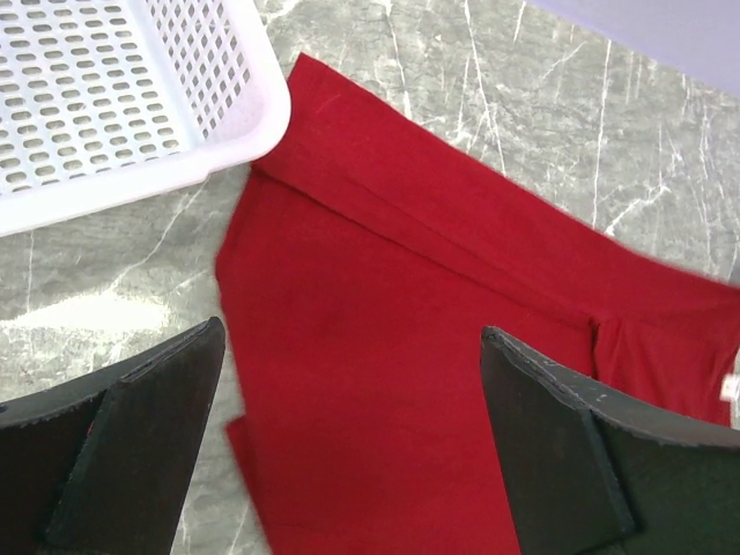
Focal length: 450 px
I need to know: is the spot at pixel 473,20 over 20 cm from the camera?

Yes

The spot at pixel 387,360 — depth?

In this image, the depth of the spot at pixel 387,360 is roughly 37.0 cm.

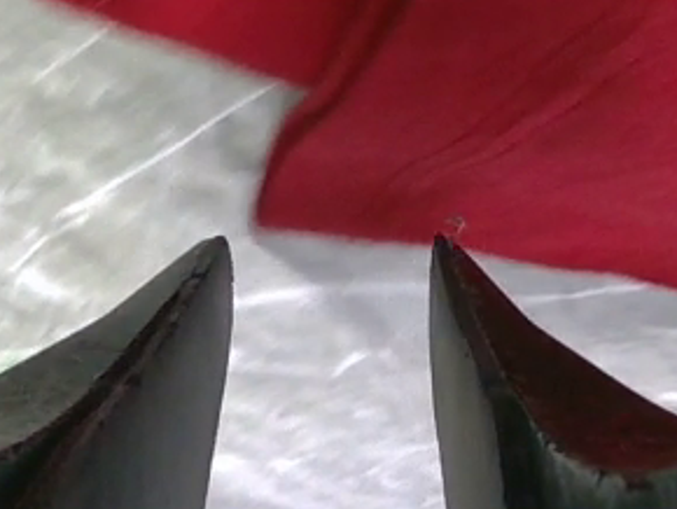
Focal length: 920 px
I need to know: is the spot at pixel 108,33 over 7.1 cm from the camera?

Yes

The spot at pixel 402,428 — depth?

In this image, the depth of the spot at pixel 402,428 is roughly 22.0 cm.

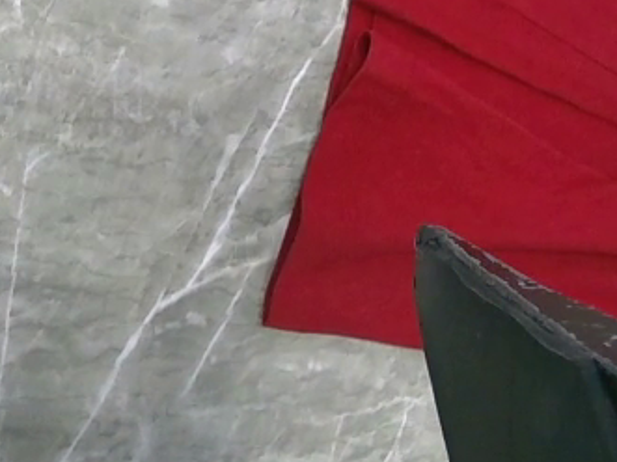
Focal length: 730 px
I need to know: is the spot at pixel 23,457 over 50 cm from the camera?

No

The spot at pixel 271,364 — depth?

In this image, the depth of the spot at pixel 271,364 is roughly 31.6 cm.

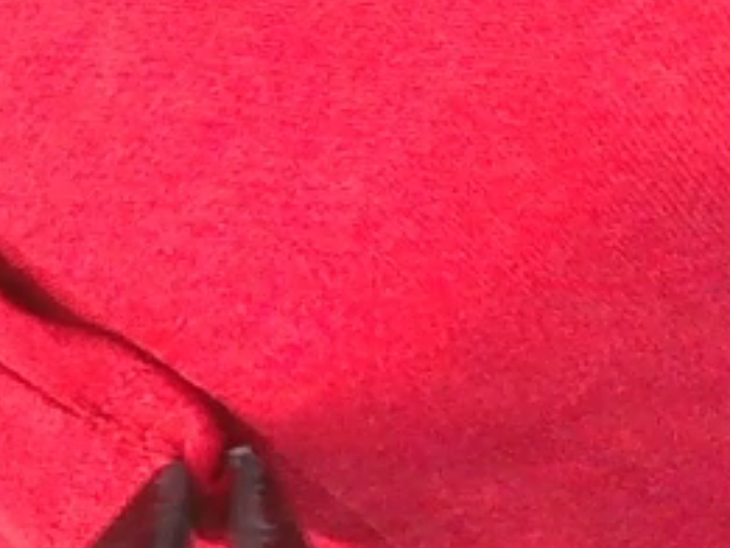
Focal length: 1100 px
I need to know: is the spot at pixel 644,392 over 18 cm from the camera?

No

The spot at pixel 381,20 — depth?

In this image, the depth of the spot at pixel 381,20 is roughly 11.1 cm.

